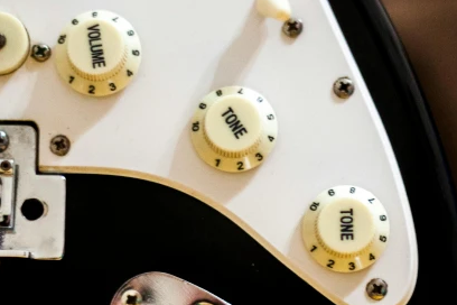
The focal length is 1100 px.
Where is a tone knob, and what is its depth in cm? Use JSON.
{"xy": [234, 129], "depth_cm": 30.4}
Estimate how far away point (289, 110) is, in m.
0.310
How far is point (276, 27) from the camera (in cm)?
31.2
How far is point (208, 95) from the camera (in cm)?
30.9
